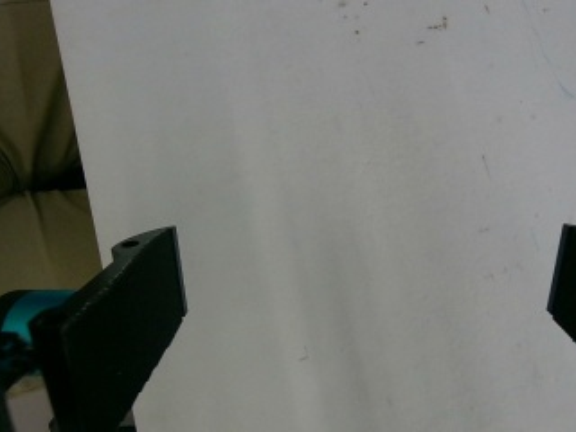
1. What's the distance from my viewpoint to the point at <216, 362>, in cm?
22.5 cm.
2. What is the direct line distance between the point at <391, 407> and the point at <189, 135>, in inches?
7.8 in.
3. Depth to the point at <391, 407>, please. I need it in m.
0.212 m.
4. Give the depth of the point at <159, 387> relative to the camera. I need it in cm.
22.5 cm.
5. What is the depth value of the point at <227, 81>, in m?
0.253 m.
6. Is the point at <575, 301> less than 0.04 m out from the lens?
No.
